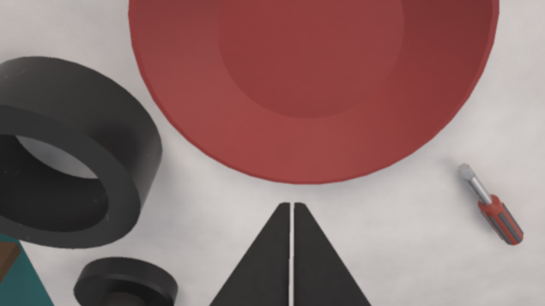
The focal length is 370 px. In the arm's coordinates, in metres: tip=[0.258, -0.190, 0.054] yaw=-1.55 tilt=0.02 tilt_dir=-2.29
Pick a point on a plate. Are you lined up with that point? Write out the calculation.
Plate: pixel (311, 54)
Going straight down, the gripper lands at: (291, 35)
Gap right in the image ≈ 0.012 m
Gap up in the image ≈ -0.011 m
Image right, in the arm's axes = (cos(yaw), sin(yaw)) = (cos(-1.55), sin(-1.55)) = (0.021, -1.000)
Image up, in the arm's axes = (-sin(yaw), cos(yaw)) = (1.000, 0.021)
Move = gap right × image right + gap up × image up = 0.012 × (0.021, -1.000) + (-0.011) × (1.000, 0.021) = (-0.011, -0.012) m
Goal = tip + move = (0.258, -0.190) + (-0.011, -0.012) = (0.247, -0.202) m
Length of the move = √((-0.011)² + (-0.012)²) = 0.016 m
Lined up (within 0.02 m)? 0.016 < 0.02, so yes
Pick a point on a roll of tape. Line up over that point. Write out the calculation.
Roll of tape: pixel (26, 183)
Going straight down, the gripper lands at: (291, 35)
Gap right in the image ≈ -0.171 m
Gap up in the image ≈ -0.091 m
Image right, in the arm's axes = (cos(yaw), sin(yaw)) = (cos(-1.55), sin(-1.55)) = (0.021, -1.000)
Image up, in the arm's axes = (-sin(yaw), cos(yaw)) = (1.000, 0.021)
Move = gap right × image right + gap up × image up = -0.171 × (0.021, -1.000) + (-0.091) × (1.000, 0.021) = (-0.095, 0.169) m
Goal = tip + move = (0.258, -0.190) + (-0.095, 0.169) = (0.163, -0.021) m
Length of the move = √((-0.095)² + 0.169²) = 0.194 m
Already lined up (within 0.02 m)? 0.194 ≥ 0.02, so no
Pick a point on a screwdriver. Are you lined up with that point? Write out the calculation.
Screwdriver: pixel (493, 208)
Going straight down, the gripper lands at: (291, 35)
Gap right in the image ≈ 0.144 m
Gap up in the image ≈ -0.123 m
Image right, in the arm's axes = (cos(yaw), sin(yaw)) = (cos(-1.55), sin(-1.55)) = (0.021, -1.000)
Image up, in the arm's axes = (-sin(yaw), cos(yaw)) = (1.000, 0.021)
Move = gap right × image right + gap up × image up = 0.144 × (0.021, -1.000) + (-0.123) × (1.000, 0.021) = (-0.120, -0.147) m
Goal = tip + move = (0.258, -0.190) + (-0.120, -0.147) = (0.138, -0.337) m
Length of the move = √((-0.120)² + (-0.147)²) = 0.190 m
Lined up (within 0.02 m)? 0.190 ≥ 0.02, so no
